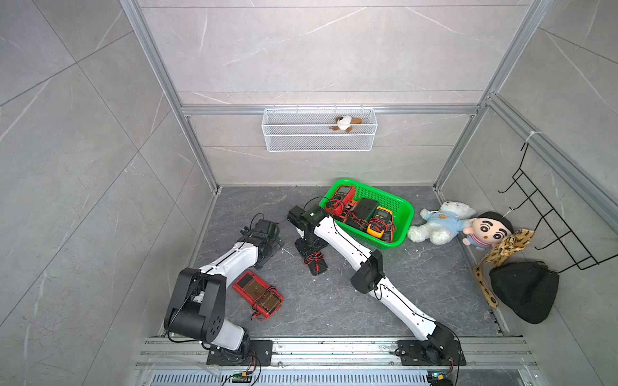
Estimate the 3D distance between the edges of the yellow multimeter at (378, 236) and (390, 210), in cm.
13.4
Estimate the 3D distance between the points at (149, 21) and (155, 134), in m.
0.340
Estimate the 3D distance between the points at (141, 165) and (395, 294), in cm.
89.5
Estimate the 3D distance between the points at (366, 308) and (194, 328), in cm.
59.4
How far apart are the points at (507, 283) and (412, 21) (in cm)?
84.5
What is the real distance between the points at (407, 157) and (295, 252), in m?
0.697
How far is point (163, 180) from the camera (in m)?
0.847
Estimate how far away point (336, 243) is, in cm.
70.3
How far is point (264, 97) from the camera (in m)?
0.911
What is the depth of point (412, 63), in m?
0.818
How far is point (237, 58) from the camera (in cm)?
80.5
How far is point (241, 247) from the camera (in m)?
0.623
